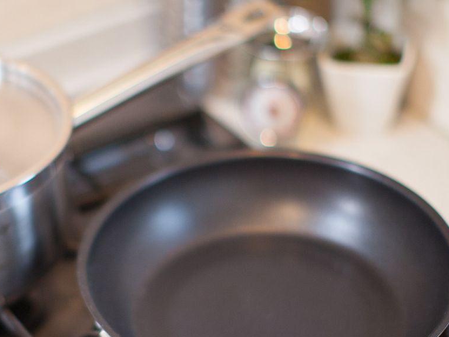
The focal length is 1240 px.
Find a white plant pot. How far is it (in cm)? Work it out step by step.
Location: (365, 91)
Endpoints: (326, 102), (409, 79)
Span in pixels = √((409 - 326)² + (102 - 79)²) = 86 px
Real span ≈ 7.2 cm
Distance from the camera = focal length × real span / span in pixels = 1240 × 7.2 / 86 = 103.8 cm
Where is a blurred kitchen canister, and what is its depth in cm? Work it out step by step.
Location: (280, 76)
Endpoints: (258, 142), (302, 8)
Span in pixels = √((302 - 258)² + (142 - 8)²) = 141 px
Real span ≈ 11.8 cm
Distance from the camera = focal length × real span / span in pixels = 1240 × 11.8 / 141 = 103.8 cm
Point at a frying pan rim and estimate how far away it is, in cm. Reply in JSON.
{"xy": [269, 155], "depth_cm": 94.9}
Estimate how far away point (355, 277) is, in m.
0.912
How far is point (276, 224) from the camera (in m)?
0.963
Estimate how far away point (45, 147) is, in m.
0.859
